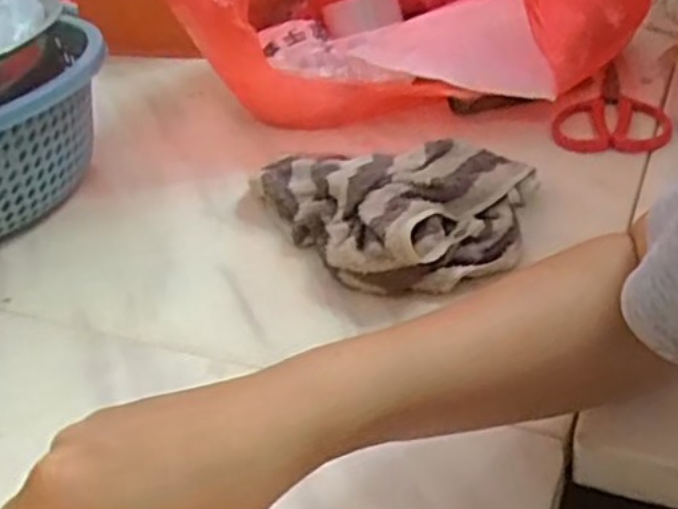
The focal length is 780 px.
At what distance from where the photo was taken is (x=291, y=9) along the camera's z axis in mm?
997

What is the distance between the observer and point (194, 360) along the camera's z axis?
0.497 metres

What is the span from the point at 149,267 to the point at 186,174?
0.432 feet

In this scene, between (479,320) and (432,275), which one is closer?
(479,320)

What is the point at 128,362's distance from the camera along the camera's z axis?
50.7cm

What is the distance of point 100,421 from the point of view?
295 mm

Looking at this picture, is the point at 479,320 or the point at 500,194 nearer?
the point at 479,320

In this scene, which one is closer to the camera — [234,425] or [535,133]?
[234,425]

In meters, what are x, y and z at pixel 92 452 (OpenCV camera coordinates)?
(-0.083, 0.066, 0.274)

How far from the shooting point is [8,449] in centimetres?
45.1

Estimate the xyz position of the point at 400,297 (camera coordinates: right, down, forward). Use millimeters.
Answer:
(41, 28, 512)

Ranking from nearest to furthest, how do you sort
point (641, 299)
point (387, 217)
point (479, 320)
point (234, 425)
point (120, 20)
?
point (234, 425), point (641, 299), point (479, 320), point (387, 217), point (120, 20)

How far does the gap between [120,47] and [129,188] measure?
550 millimetres

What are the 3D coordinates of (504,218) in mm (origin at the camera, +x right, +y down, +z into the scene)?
(117, -25, 544)

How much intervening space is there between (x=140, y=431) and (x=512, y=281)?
178mm

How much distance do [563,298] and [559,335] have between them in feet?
0.066

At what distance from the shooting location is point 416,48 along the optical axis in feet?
2.504

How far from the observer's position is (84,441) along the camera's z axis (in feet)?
0.918

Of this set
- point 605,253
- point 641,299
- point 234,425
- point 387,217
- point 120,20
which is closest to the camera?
point 234,425

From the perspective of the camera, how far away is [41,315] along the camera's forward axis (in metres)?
0.561

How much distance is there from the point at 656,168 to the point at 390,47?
296mm

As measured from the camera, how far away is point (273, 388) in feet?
0.941

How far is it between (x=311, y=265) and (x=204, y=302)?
79mm
